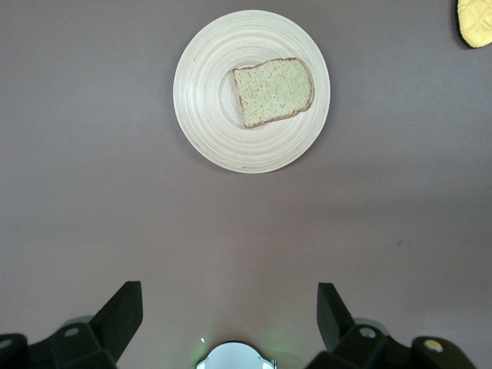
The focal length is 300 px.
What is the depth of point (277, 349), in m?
0.730
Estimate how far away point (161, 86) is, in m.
0.614
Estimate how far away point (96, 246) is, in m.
0.685
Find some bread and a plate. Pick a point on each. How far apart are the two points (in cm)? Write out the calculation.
Bread: at (272, 91), depth ≈ 57.6 cm
Plate: at (204, 92), depth ≈ 59.6 cm
Gap in the image plane ≈ 13.5 cm
Depth gap = 59.6 - 57.6 = 2.0 cm
Straight-line distance = sqrt(gap in the image plane^2 + depth gap^2) = sqrt(13.5^2 + 2.0^2) = 13.6 cm
